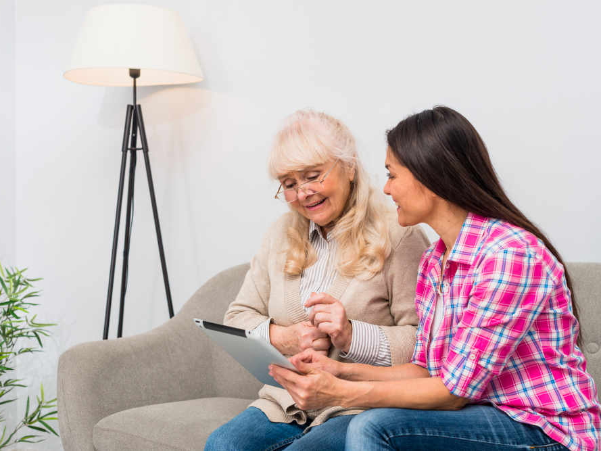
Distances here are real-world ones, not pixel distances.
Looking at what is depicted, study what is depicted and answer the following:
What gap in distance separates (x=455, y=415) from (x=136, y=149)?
1785 mm

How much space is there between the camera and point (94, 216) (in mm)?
2696

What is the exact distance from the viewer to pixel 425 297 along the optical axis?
1260mm

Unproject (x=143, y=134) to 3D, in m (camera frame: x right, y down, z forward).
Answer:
(-0.66, -0.38, 2.29)

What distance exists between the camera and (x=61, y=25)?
270cm

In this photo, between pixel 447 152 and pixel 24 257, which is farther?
pixel 24 257

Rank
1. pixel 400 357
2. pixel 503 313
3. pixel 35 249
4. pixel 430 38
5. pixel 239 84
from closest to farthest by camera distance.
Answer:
1. pixel 503 313
2. pixel 400 357
3. pixel 430 38
4. pixel 239 84
5. pixel 35 249

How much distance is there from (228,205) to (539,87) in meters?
1.30

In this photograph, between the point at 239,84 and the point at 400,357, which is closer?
the point at 400,357

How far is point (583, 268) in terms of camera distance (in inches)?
63.0

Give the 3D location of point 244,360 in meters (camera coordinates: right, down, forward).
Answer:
(-0.13, 0.31, 1.23)

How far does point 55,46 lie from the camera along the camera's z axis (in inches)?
107

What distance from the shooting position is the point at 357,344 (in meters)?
1.31

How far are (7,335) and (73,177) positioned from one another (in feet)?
2.97

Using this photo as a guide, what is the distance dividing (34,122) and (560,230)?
8.17 feet

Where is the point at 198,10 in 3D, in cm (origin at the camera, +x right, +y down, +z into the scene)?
(-45, -95, 242)

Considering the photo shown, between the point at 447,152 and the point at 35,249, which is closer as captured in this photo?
the point at 447,152

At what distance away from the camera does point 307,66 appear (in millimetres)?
2184

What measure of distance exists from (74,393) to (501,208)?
1.27 metres

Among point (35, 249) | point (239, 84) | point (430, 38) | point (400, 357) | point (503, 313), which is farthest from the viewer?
point (35, 249)

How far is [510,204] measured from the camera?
1.12 m

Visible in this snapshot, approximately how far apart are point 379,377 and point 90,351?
0.93 m

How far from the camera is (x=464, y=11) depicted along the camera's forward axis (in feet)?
6.23
